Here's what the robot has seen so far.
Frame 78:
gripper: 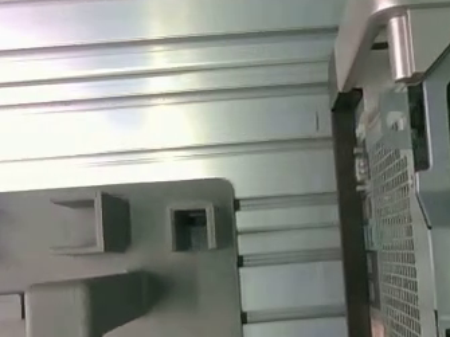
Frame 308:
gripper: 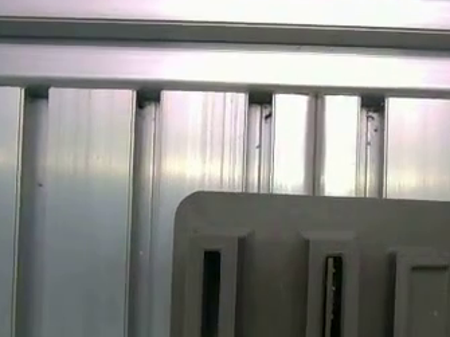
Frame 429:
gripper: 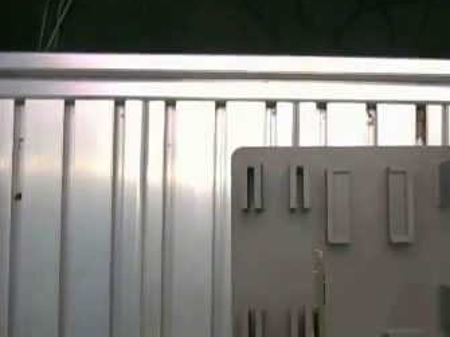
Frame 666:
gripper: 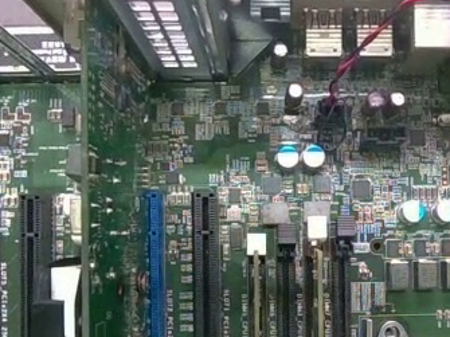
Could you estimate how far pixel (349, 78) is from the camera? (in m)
About 0.200 meters.

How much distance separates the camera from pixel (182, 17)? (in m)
Its depth is about 0.154 meters.

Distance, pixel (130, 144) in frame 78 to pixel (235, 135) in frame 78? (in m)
Estimated: 0.074 meters.

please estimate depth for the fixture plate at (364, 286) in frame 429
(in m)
Maybe 0.392 meters.

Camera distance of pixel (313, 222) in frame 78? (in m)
0.369 meters from the camera.

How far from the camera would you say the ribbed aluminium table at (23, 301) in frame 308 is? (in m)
I'd say 0.192 meters.

